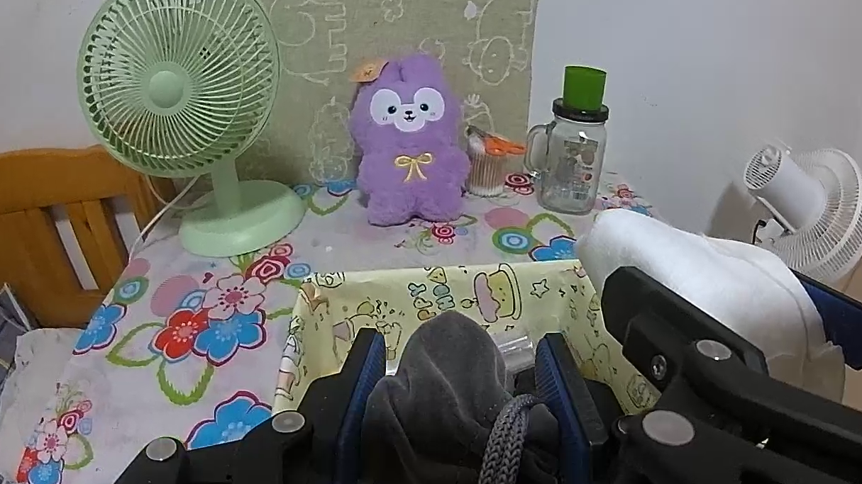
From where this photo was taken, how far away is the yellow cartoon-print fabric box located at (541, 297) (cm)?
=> That's 30.3 cm.
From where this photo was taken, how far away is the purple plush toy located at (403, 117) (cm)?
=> That's 50.6 cm.
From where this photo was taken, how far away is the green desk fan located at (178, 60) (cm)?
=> That's 30.8 cm.
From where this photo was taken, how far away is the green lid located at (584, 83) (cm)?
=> That's 48.3 cm.
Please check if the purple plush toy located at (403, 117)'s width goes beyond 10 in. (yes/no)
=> no
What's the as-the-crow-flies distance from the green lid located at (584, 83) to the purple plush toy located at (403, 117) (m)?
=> Just about 0.221 m.
